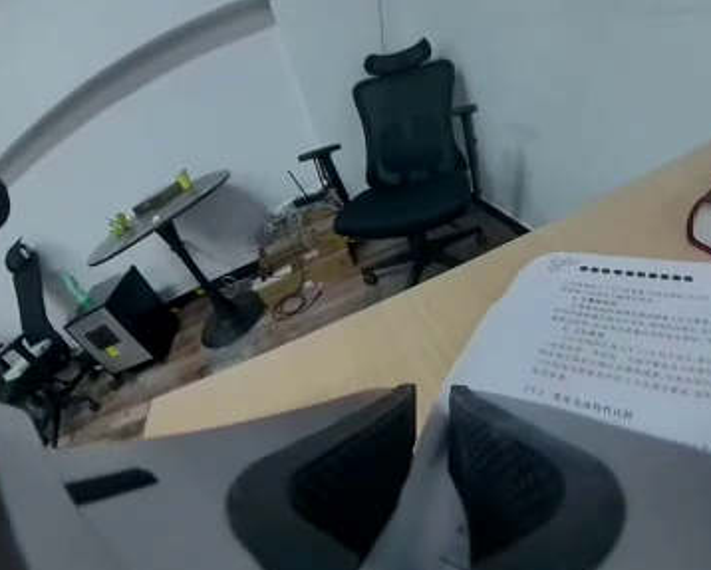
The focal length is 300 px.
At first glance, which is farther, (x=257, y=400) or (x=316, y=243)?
(x=316, y=243)

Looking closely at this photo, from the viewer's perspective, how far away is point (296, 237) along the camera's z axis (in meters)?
1.60

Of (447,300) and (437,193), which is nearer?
(447,300)

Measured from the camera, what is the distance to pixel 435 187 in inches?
44.02

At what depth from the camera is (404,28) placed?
1.21 metres

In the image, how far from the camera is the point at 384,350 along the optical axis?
0.691ft

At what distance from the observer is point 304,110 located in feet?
4.92

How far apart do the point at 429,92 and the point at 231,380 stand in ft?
4.48

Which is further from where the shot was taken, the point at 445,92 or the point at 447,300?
the point at 445,92

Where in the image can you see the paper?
(696, 362)

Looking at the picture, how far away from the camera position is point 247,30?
1225 mm

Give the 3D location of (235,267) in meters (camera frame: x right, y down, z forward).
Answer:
(-0.796, -0.105, 2.014)

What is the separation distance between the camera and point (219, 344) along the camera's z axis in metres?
1.59

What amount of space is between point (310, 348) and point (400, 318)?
0.241 ft

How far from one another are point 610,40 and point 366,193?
1042 millimetres

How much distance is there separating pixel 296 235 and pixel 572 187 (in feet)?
4.31

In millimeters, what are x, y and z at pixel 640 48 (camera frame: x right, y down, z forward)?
(613, -528, 344)

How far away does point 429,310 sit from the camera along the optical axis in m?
0.22
